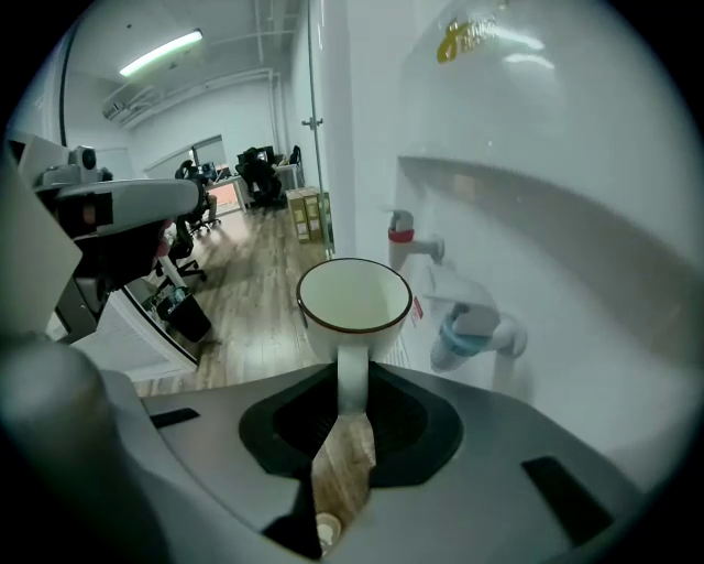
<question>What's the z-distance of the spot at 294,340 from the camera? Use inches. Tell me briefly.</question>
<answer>About 32.1 inches.</answer>
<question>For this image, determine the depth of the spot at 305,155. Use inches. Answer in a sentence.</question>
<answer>I'd estimate 90.0 inches.</answer>
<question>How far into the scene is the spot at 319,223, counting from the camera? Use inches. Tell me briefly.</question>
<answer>64.0 inches from the camera.</answer>
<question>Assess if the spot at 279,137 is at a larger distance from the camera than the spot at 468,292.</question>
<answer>Yes.</answer>
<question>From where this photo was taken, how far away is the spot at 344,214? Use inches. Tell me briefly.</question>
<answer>Close to 20.2 inches.</answer>
